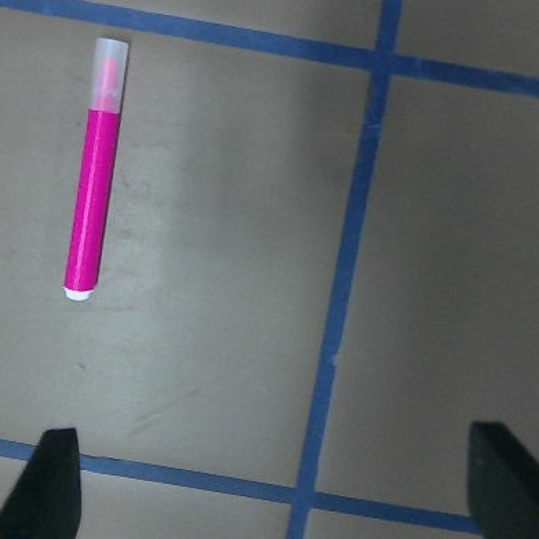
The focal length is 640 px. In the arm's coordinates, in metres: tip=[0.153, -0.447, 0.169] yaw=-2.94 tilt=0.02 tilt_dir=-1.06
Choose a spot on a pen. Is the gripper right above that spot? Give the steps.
Pen: at (94, 188)
Where the gripper would land: (248, 287)
Error right in the image ≈ -0.078 m
Error up in the image ≈ 0.056 m
Image right, in the arm's axes = (cos(yaw), sin(yaw)) = (cos(-2.94), sin(-2.94)) = (-0.980, -0.200)
Image up, in the arm's axes = (-sin(yaw), cos(yaw)) = (0.200, -0.980)
Move = error right * image right + error up * image up = -0.078 * (-0.980, -0.200) + 0.056 * (0.200, -0.980) = (0.088, -0.039) m
Target = tip + move = (0.153, -0.447) + (0.088, -0.039) = (0.241, -0.486) m
Distance to move = sqrt(0.088^2 + (-0.039)^2) = 0.096 m
Lined up (within 0.02 m)? 0.096 >= 0.02, so no
